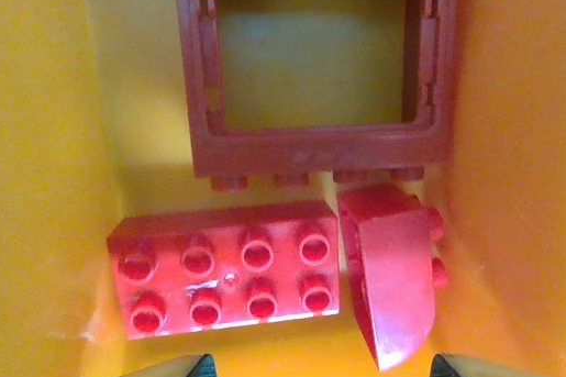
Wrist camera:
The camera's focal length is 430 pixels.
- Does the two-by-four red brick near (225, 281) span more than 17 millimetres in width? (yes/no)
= Yes
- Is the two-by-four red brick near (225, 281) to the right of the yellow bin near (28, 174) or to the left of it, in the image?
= right
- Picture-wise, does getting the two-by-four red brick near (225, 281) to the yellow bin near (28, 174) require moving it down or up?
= up
